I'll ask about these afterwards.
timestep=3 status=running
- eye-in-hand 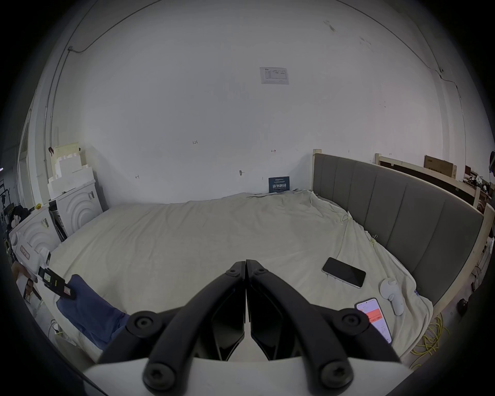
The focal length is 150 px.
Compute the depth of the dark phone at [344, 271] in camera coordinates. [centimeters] 37.3 cm
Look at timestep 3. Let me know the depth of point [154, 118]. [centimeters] 94.8 cm
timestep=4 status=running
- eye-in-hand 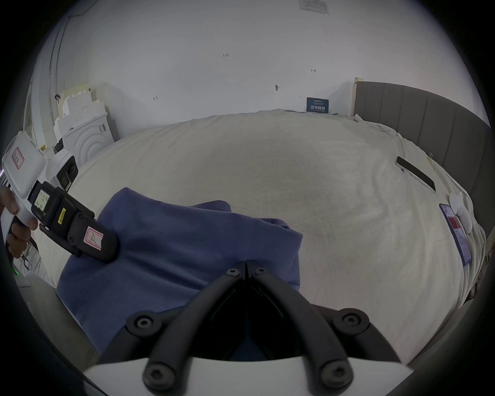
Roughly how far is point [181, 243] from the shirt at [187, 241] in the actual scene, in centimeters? 0.8 cm
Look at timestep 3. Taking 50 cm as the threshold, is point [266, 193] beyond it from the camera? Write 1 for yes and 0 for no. 1
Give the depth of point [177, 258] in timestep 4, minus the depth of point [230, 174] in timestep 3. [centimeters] -102.1 cm
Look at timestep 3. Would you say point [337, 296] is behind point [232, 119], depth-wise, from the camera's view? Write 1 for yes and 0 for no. 0
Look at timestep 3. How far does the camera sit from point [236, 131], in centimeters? 104.1 cm
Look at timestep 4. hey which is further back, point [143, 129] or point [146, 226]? Point [143, 129]
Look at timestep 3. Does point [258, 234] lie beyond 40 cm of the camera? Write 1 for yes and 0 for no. 1
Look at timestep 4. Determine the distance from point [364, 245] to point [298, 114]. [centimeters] 82.3 cm
